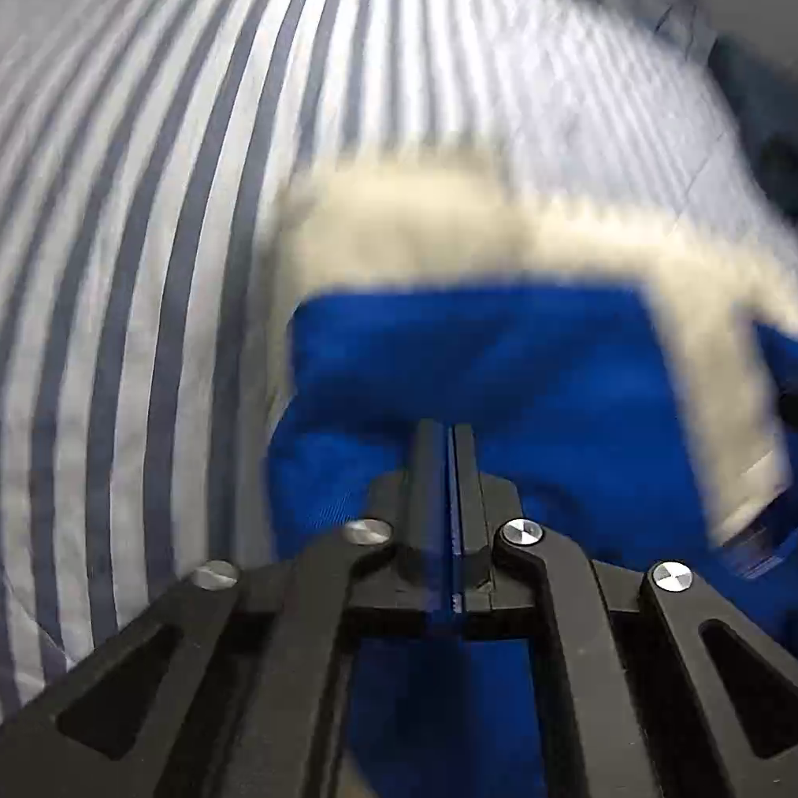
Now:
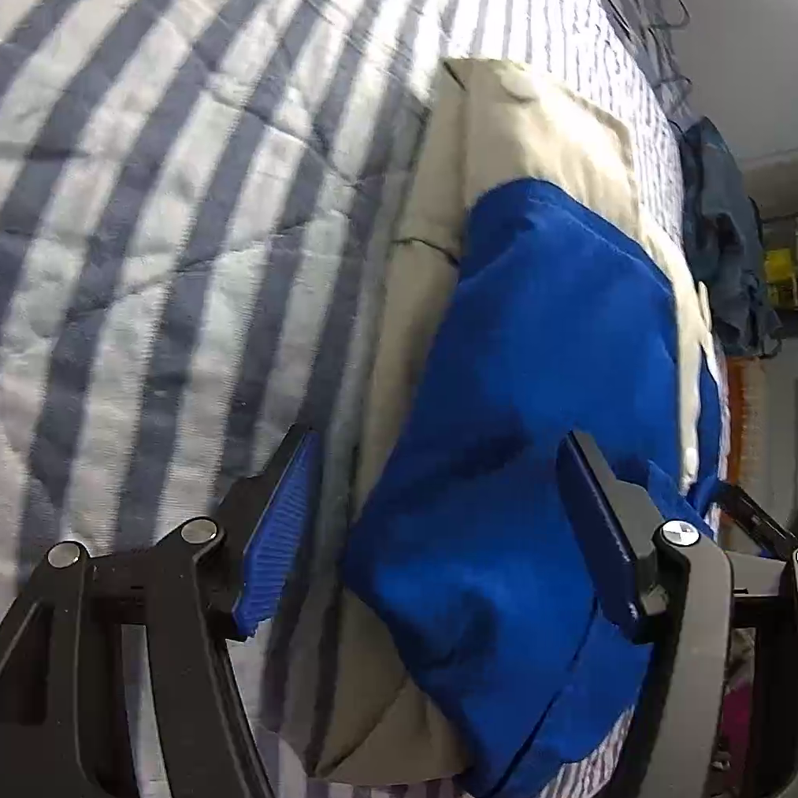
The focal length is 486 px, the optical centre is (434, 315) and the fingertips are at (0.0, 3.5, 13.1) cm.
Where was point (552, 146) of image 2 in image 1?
[339, 242]
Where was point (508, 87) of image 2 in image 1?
[292, 205]
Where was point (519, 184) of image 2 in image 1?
[301, 310]
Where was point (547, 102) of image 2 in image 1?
[334, 195]
